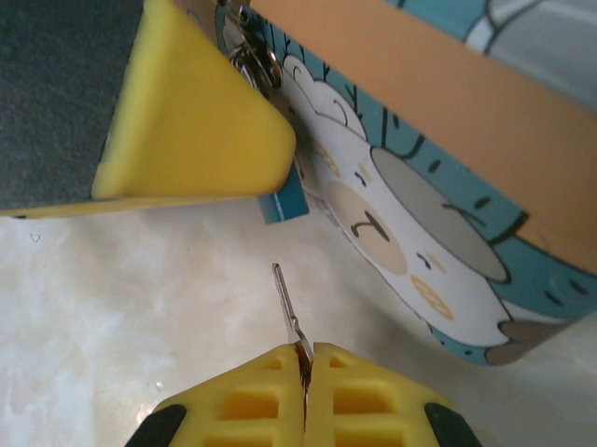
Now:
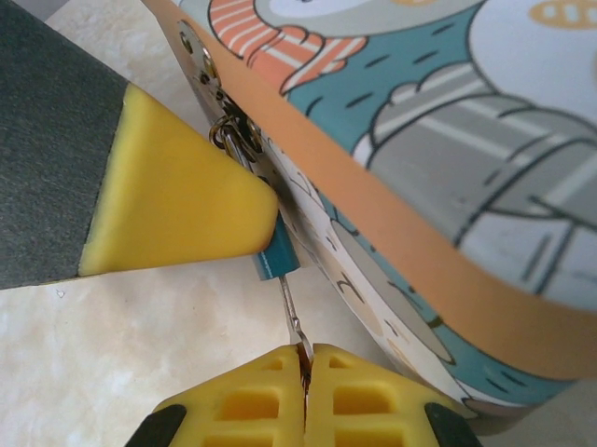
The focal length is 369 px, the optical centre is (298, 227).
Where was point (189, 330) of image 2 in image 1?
[184, 271]
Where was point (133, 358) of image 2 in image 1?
[124, 300]
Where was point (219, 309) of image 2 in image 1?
[216, 251]
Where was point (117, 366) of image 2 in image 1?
[105, 308]
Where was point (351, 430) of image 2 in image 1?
on the gripper
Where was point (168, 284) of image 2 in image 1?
[159, 227]
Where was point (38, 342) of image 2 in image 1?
[13, 286]
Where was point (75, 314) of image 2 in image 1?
[54, 258]
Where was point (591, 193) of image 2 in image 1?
out of view
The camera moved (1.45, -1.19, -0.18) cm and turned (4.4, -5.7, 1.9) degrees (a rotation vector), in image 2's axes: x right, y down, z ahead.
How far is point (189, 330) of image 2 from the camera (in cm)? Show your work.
Match in image 1: (184, 271)
Lens distortion: small
Corrected for the turn = (184, 271) rotated by (-4.4, 5.7, -1.9) degrees = (224, 302)
Shift in x = 224 - 189 = 35 px
Pixels from centre = 224 - 298 = -74 px
Depth = (focal length * move right - pixels from centre * move ahead) / shift = (369 * 1.45 - (-74) * (-0.18)) / 35 = (535.05 - 13.32) / 35 = 521.73 / 35 = 14.9 cm
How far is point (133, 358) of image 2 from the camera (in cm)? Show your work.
Match in image 1: (124, 300)
Lens distortion: small
Corrected for the turn = (124, 300) rotated by (-4.4, 5.7, -1.9) degrees = (167, 331)
Shift in x = 167 - 133 = 34 px
Pixels from centre = 167 - 298 = -131 px
Depth = (focal length * move right - pixels from centre * move ahead) / shift = (369 * 1.45 - (-131) * (-0.18)) / 34 = (535.05 - 23.58) / 34 = 511.47 / 34 = 15.0 cm
